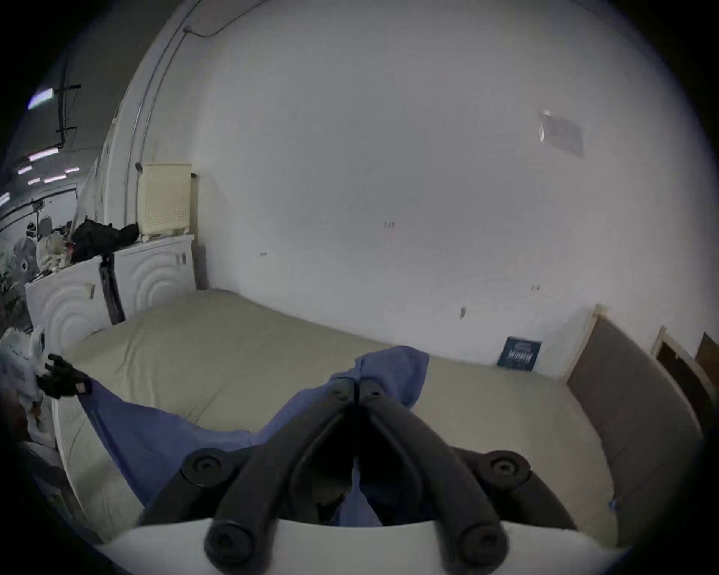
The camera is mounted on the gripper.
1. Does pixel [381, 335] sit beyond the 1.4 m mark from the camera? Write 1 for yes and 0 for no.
0
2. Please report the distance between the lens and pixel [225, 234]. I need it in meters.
It's roughly 1.13 m from the lens.
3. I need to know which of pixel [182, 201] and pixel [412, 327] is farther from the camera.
Pixel [182, 201] is further.
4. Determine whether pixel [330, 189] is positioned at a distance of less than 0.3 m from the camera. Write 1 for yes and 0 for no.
0
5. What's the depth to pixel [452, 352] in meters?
Its depth is about 0.83 m.
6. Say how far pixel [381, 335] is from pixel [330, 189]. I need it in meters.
It comes to 0.67 m.
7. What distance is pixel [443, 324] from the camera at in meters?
I'd say 0.82 m.
